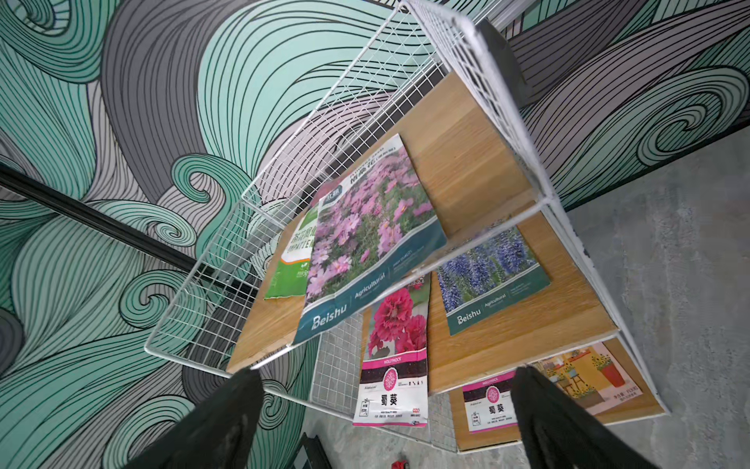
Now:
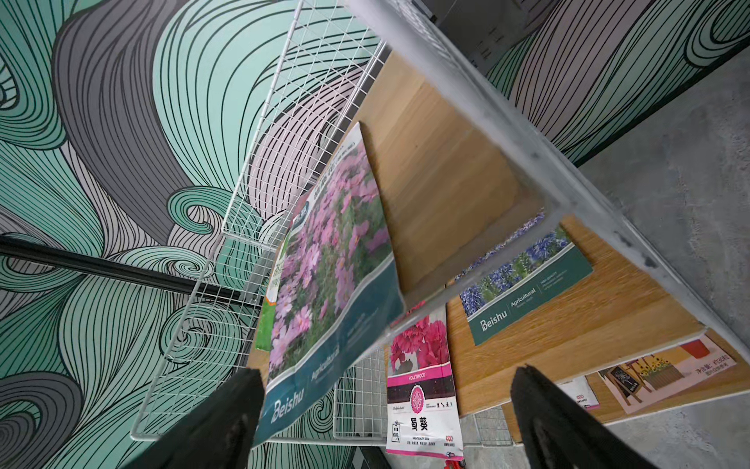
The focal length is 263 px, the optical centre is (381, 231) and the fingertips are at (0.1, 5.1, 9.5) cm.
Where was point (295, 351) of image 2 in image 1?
[333, 285]
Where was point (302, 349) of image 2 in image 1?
[341, 283]
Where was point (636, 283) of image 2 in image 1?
[579, 295]
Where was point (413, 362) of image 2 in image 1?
[391, 348]
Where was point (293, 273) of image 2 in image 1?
[327, 235]
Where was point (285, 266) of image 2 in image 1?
[318, 230]
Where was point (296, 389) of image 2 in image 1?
[337, 307]
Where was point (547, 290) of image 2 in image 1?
[515, 296]
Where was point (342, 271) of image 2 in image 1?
[387, 229]
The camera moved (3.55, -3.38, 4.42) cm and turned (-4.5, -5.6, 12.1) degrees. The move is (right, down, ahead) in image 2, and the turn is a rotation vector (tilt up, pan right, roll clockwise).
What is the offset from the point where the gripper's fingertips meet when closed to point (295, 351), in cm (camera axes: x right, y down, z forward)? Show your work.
Same point in image 1: (333, 285)
Lens distortion: small
Corrected for the turn = (333, 285) rotated by (4.5, 5.6, -12.1) degrees = (369, 269)
Disparity in y = 269 - 351 = -82 px
Pixels from centre = 269 - 231 = 38 px
Depth = (focal length * move down - pixels from centre * move ahead) / disparity = (263 * (-3.38) - 38 * 4.42) / (-82) = (-888.94 - 167.96) / (-82) = -1056.9 / (-82) = 12.9 cm
Right of the camera: about -4.2 cm
Down from the camera: about 5.5 cm
Offset = (right, down, depth) - fingertips = (-4.2, 5.5, 12.9) - (0.1, 5.1, 9.5) = (-4.3, 0.4, 3.4) cm
If I closed now, would that point be between the fingertips? no
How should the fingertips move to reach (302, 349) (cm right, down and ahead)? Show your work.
Same point in image 1: (341, 283)
Lens distortion: small
Corrected for the turn = (341, 283) rotated by (4.5, 5.6, -12.1) degrees = (377, 266)
Disparity in y = 266 - 349 = -83 px
Pixels from centre = 266 - 231 = 35 px
Depth = (focal length * move down - pixels from centre * move ahead) / disparity = (263 * (-3.38) - 35 * 4.42) / (-83) = (-888.94 - 154.7) / (-83) = -1043.64 / (-83) = 12.6 cm
Right of the camera: about -3.8 cm
Down from the camera: about 5.3 cm
Offset = (right, down, depth) - fingertips = (-3.8, 5.3, 12.6) - (0.1, 5.1, 9.5) = (-3.9, 0.2, 3.1) cm
If I closed now, would that point be between the fingertips? no
